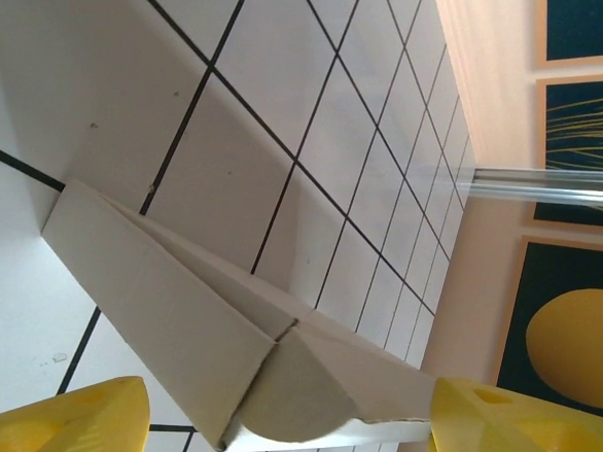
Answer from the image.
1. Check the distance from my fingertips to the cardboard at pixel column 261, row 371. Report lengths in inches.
0.4 inches from the fingertips.
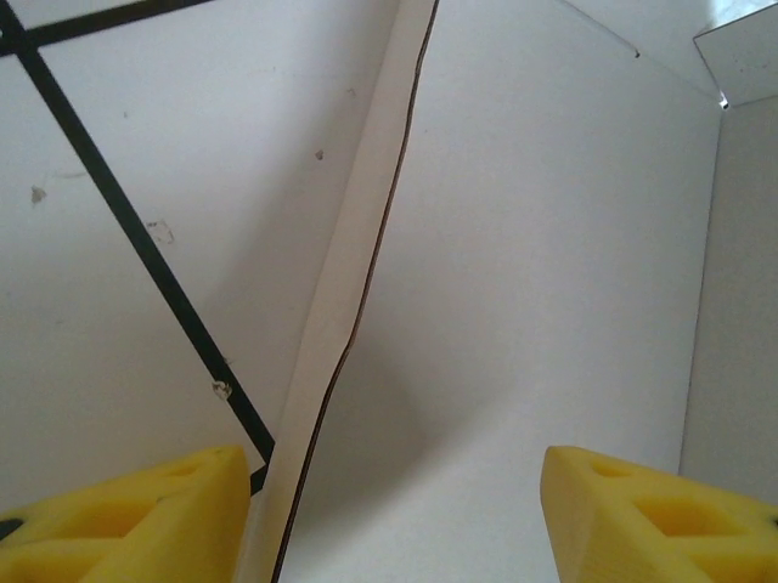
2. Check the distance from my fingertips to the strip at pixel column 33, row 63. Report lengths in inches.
4.2 inches from the fingertips.
